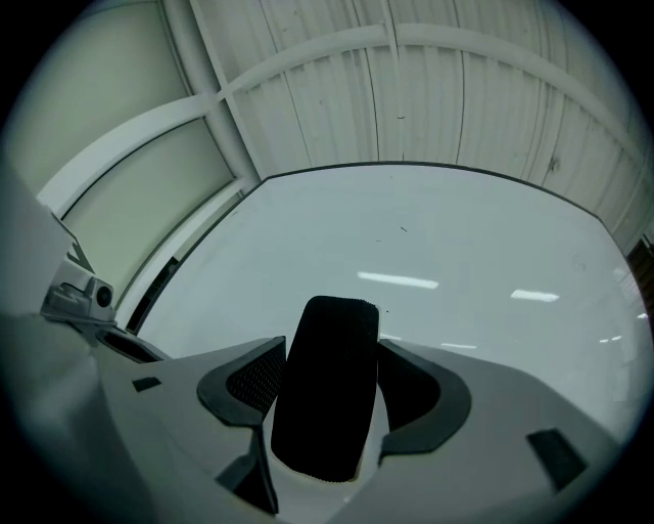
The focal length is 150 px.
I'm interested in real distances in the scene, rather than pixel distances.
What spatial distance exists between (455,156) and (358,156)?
0.81 m

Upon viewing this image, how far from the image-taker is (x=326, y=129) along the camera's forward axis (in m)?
1.06

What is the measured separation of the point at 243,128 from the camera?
1.01 m

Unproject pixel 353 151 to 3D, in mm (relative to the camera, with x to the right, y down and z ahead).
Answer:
(210, -939, 1151)

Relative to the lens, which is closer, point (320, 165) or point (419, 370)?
point (419, 370)

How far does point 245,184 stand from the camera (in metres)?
1.25

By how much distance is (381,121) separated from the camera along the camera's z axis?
898 mm

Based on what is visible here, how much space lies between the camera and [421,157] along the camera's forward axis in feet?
3.28

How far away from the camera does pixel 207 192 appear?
3.497 feet

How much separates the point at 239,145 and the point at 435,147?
5.409 ft

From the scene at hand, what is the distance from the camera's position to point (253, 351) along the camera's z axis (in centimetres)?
7.8

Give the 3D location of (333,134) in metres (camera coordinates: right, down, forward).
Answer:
(0.043, -1.065, 1.080)

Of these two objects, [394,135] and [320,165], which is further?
[320,165]

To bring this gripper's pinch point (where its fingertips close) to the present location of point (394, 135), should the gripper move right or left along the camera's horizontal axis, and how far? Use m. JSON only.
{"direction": "right", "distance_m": 0.524}

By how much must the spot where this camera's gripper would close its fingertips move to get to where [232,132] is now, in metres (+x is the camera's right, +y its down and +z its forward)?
(-0.825, -1.171, 0.866)

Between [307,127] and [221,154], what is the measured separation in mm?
798

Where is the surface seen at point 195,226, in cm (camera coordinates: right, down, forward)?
(-104.9, -27.6, 98.2)

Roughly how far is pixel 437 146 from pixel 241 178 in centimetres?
169.2

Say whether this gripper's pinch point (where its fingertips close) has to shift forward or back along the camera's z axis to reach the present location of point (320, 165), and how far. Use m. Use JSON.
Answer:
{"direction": "forward", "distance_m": 1.209}

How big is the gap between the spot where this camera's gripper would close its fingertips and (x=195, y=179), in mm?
1554

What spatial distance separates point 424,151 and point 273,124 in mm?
1314

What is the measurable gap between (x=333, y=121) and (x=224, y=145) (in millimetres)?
955

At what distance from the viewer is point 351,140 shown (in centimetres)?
108.4

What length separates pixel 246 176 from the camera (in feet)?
4.06
